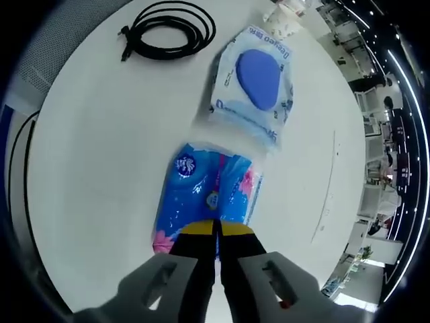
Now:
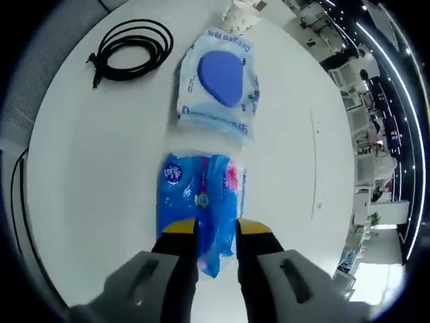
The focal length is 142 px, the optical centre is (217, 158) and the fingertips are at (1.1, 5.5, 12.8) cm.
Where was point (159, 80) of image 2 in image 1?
[194, 67]
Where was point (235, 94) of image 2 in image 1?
[269, 99]
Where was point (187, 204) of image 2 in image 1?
[195, 201]
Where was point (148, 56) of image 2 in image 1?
[186, 40]
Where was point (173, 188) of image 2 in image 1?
[183, 181]
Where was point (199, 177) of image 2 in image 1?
[213, 176]
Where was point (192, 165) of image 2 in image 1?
[208, 161]
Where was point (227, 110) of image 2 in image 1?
[259, 113]
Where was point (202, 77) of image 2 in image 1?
[240, 74]
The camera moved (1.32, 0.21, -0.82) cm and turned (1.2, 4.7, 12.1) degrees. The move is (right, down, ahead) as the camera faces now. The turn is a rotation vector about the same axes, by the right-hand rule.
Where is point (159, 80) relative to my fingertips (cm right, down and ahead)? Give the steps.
Same point in image 1: (194, 67)
Lens distortion: too large to triangulate
Depth ≈ 15.6 cm
Right of the camera ≈ -7.6 cm
Down from the camera ≈ -10.2 cm
From the fingertips = (right, down, depth) - fingertips = (-7.6, -10.2, 15.6) - (1.1, 5.5, 12.8) = (-8.7, -15.7, 2.8) cm
Between the fingers? no
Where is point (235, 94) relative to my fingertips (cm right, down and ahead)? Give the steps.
Same point in image 1: (269, 99)
Lens distortion: too large to triangulate
Depth ≈ 19.0 cm
Right of the camera ≈ 2.6 cm
Down from the camera ≈ -9.3 cm
From the fingertips = (right, down, depth) - fingertips = (2.6, -9.3, 19.0) - (1.1, 5.5, 12.8) = (1.5, -14.8, 6.2) cm
Between the fingers? no
